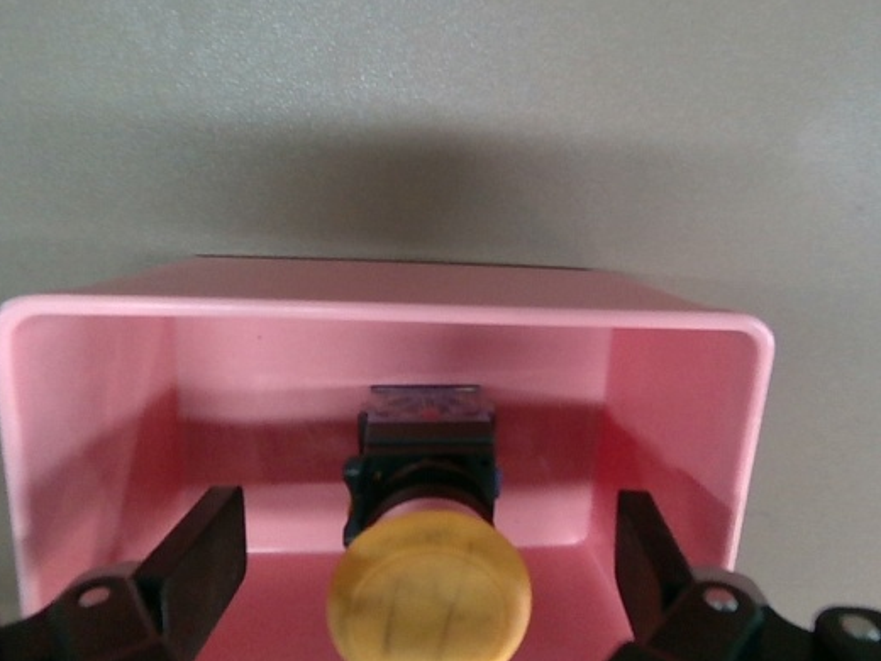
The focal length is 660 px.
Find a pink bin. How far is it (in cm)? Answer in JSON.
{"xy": [168, 382], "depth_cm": 17.7}
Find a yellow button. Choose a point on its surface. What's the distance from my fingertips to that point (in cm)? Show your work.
Where the fingertips would meet: pixel (437, 509), depth ~ 16.4 cm
Yellow button: pixel (429, 590), depth ~ 11.7 cm
Ahead = object depth - fingertip depth = 11.7 - 16.4 = -4.7 cm
Right of the fingertips ~ 0.2 cm
Down from the fingertips ~ -0.2 cm
Straight-line distance = sqrt(ahead**2 + right**2 + down**2) = sqrt((-4.7)**2 + 0.2**2 + (-0.2)**2) = 4.7 cm
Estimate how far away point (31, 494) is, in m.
0.116
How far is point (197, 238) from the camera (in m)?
0.178
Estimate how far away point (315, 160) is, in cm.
17.8
